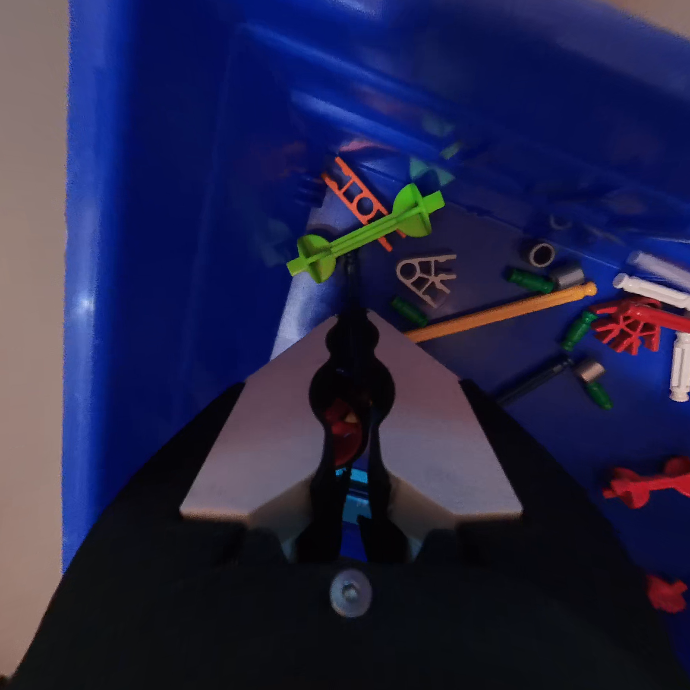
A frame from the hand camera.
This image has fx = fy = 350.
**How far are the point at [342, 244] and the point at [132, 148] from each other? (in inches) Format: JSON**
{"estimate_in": 3.4}

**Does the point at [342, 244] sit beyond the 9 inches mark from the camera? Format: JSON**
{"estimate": false}

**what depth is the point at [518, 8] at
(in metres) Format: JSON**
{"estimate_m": 0.035}

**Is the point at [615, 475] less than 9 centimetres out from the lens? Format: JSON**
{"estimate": false}

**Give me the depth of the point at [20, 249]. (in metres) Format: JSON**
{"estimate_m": 0.158}

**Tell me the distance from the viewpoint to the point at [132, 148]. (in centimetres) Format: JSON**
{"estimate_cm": 4.7}

